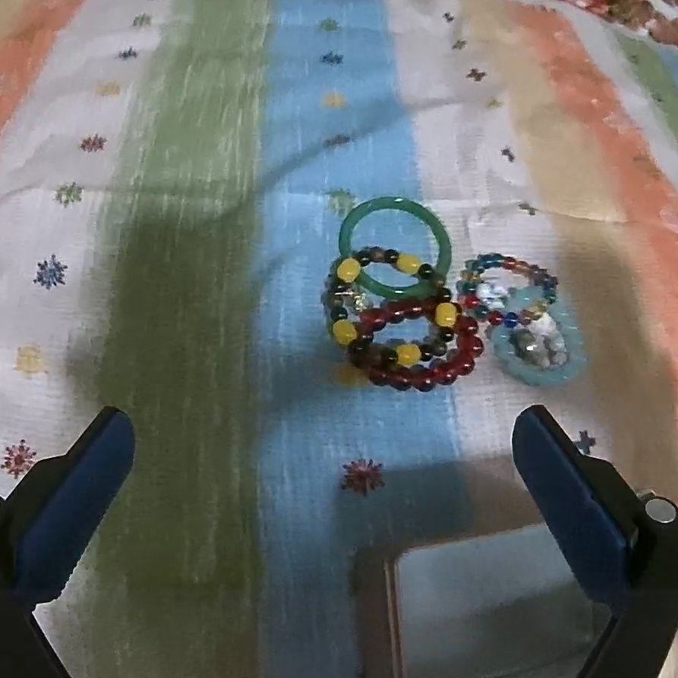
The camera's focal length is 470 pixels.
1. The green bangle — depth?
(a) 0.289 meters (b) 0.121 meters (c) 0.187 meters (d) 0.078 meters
a
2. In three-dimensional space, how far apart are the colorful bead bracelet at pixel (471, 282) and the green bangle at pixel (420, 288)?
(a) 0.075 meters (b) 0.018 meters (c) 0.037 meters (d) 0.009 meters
c
